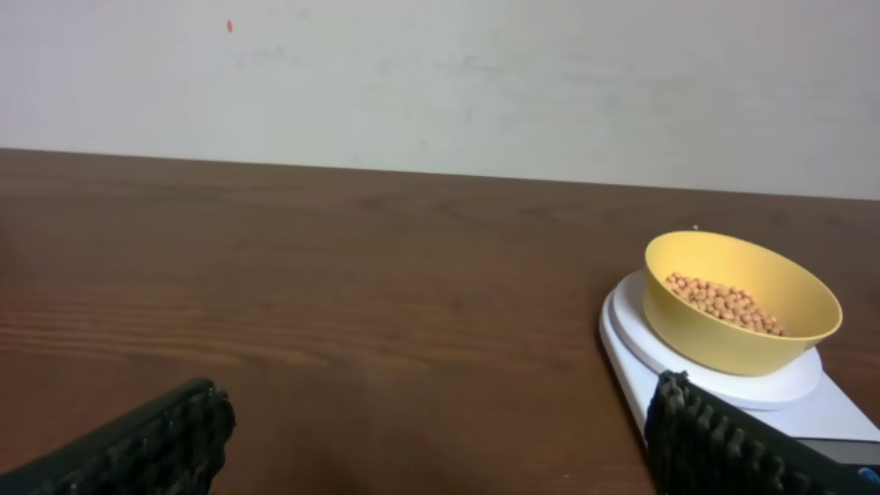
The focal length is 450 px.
How far is the pale yellow bowl seen at 712,256 from where the fingertips are, in millimeters? Roughly is fine. Format: JSON Answer: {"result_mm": 332}
How far is the scale seen at 792,398 from where the fingertips are, in millimeters? Roughly is fine. Format: JSON Answer: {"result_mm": 287}
